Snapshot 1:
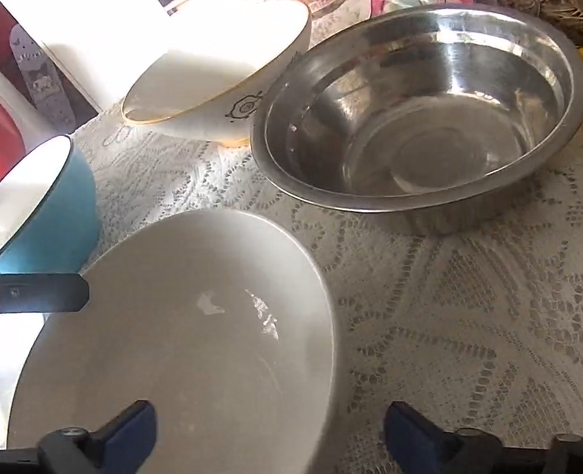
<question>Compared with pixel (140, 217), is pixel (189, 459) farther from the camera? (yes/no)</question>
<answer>No</answer>
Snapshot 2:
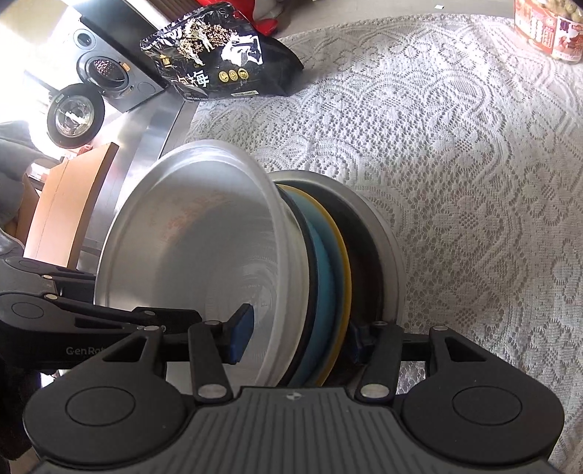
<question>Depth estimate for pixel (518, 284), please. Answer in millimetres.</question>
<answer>164</answer>
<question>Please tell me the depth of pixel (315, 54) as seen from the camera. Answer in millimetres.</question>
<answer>344</answer>
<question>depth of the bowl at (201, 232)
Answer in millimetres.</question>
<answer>157</answer>
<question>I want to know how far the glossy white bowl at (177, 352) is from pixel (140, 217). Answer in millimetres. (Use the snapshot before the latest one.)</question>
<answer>172</answer>
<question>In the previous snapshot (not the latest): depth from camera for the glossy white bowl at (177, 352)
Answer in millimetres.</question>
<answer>198</answer>
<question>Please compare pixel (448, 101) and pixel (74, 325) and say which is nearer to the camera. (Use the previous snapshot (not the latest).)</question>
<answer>pixel (74, 325)</answer>
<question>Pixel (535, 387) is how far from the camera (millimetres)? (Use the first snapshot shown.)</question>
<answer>150</answer>
